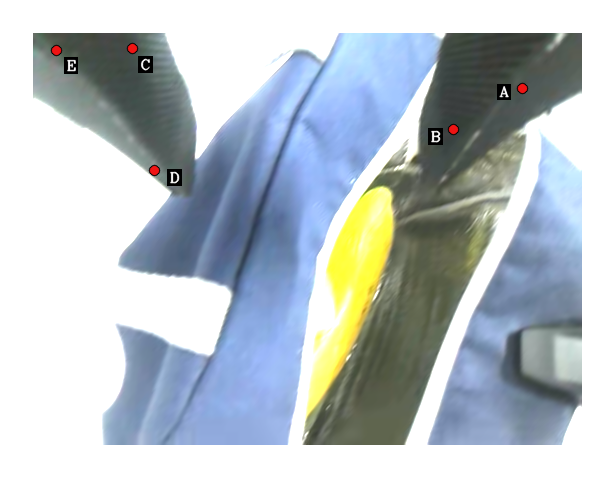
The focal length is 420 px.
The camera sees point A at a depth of 0.071 m.
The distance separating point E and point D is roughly 0.042 m.
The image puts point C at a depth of 0.081 m.
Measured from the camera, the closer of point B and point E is point E.
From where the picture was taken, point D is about 0.099 m away.
